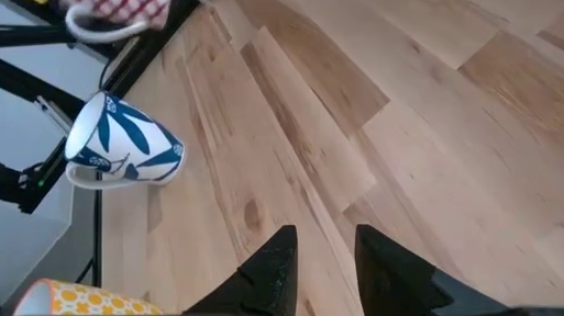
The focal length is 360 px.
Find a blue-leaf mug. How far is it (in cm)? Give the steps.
Pixel: (122, 145)
Opposite edges: (72, 127), (166, 181)
Span in pixels = √((166 − 72)² + (181 − 127)²) = 108 px
True span ≈ 11.8 cm
Distance from the camera = focal length × true span / span in pixels = 360 × 11.8 / 108 = 39.3 cm
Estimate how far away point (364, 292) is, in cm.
9.3
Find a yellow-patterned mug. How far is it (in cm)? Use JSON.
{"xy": [53, 298], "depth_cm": 26.9}
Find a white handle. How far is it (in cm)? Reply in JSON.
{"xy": [92, 184], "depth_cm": 41.6}
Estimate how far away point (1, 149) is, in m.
2.375
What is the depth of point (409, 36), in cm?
28.2
